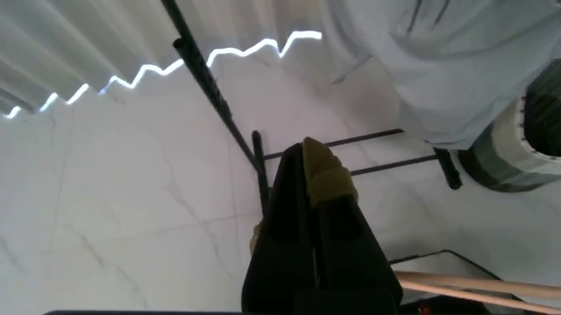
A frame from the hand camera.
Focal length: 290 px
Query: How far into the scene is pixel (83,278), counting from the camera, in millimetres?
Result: 1109 mm.
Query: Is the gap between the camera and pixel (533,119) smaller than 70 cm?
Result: No.
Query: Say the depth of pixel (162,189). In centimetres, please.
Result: 122.7 cm.
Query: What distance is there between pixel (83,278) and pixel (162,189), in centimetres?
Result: 44.8 cm.
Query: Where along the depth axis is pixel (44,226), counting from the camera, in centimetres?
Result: 121.8 cm.
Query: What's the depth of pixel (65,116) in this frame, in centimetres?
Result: 143.2 cm.
